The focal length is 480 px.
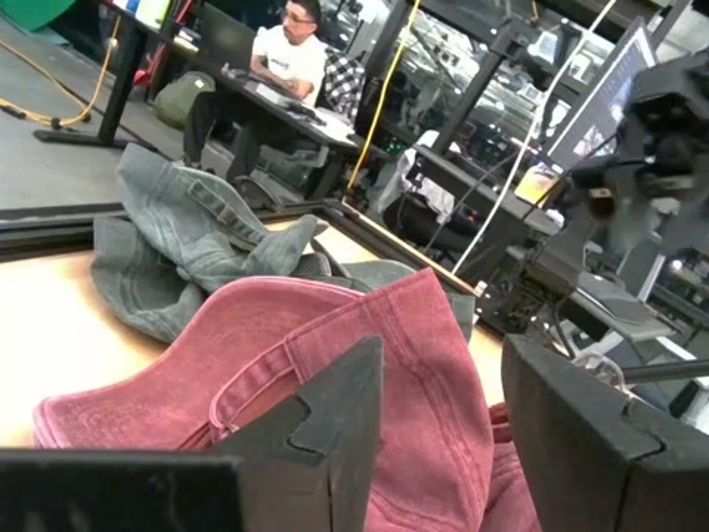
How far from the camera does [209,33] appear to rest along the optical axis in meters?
2.272

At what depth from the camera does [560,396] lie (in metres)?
0.072

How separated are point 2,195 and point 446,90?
2556mm

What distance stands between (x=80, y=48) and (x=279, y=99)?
2399mm

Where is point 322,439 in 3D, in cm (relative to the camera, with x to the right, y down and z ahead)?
(-0.4, 2.2, 6.0)

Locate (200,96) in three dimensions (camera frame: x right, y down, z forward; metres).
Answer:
(-0.858, -0.945, 2.734)

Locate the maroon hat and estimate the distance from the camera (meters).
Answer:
(420, 362), 0.252 meters

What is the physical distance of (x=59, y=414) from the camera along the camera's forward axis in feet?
0.809

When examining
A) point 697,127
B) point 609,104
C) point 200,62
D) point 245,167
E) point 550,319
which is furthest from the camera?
point 245,167

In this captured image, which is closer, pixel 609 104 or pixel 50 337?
pixel 50 337

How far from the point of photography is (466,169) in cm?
135.9

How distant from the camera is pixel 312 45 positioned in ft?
8.727

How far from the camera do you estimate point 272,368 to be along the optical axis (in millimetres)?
267

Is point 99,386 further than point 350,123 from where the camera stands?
No

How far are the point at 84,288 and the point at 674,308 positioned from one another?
4020mm

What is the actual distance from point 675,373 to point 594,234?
242 millimetres

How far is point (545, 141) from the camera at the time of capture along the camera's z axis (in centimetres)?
120.4

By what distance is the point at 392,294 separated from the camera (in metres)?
0.261
